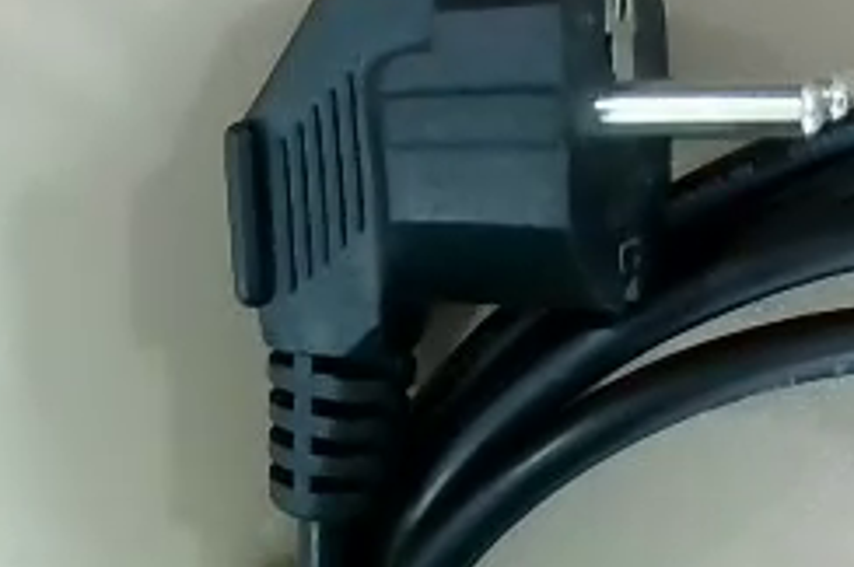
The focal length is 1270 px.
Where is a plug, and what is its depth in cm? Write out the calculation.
Position in the image: (453, 138)
Endpoints: (305, 18), (567, 305)
Apparent span = √((567 − 305)² + (305 − 18)²) = 389 px
True span ≈ 3.6 cm
Distance = focal length × true span / apparent span = 1270 × 3.6 / 389 = 11.8 cm
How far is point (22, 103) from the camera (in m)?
0.134
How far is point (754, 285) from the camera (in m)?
0.121
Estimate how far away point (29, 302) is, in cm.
14.3
